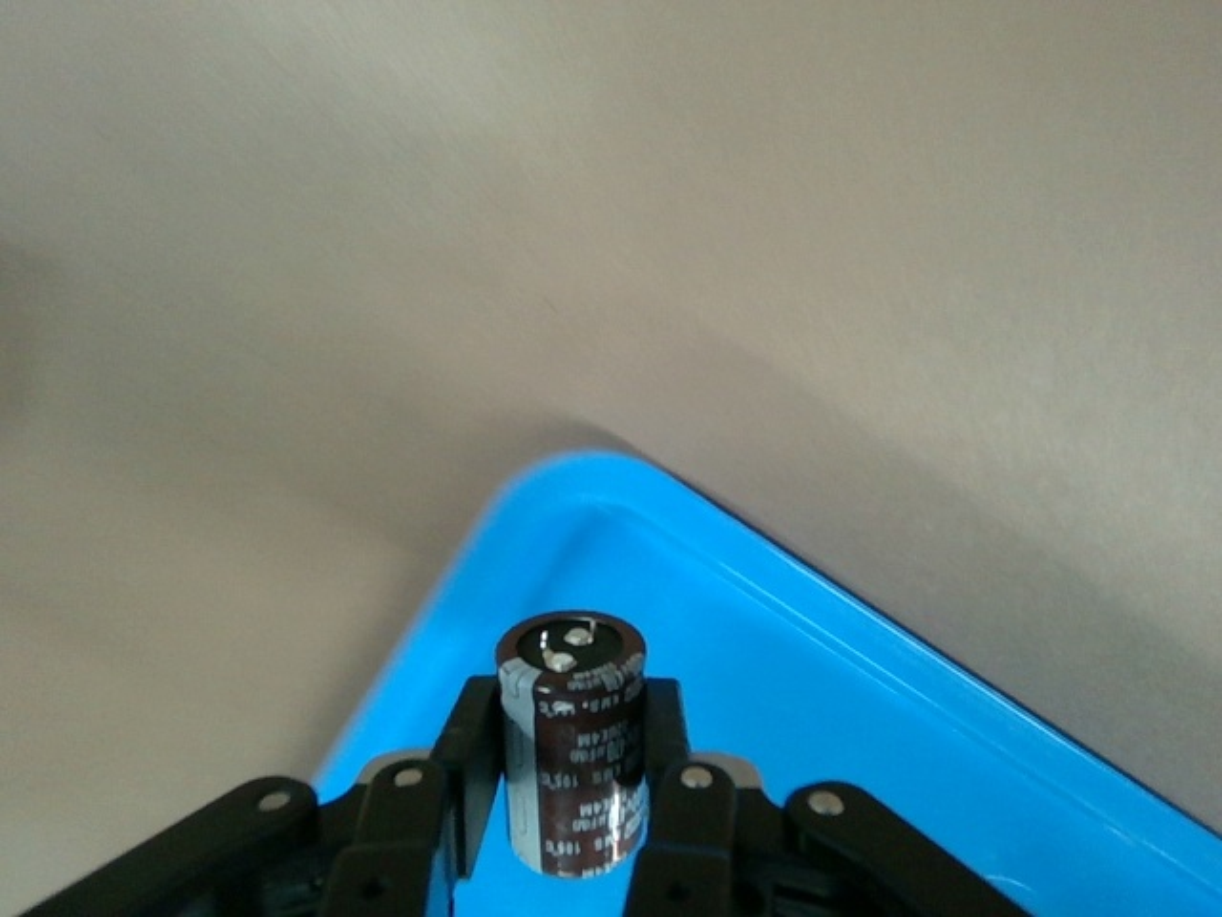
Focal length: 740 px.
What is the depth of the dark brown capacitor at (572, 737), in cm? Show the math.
Real span ≈ 5.2 cm
Edges: (571, 612), (574, 877)
Span in pixels = √((574 − 571)² + (877 − 612)²) = 265 px
Depth = focal length × real span ÷ span in pixels = 740 × 5.2 ÷ 265 = 14.5 cm
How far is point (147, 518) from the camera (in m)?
0.267
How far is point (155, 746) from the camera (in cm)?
28.9
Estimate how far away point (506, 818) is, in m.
0.153
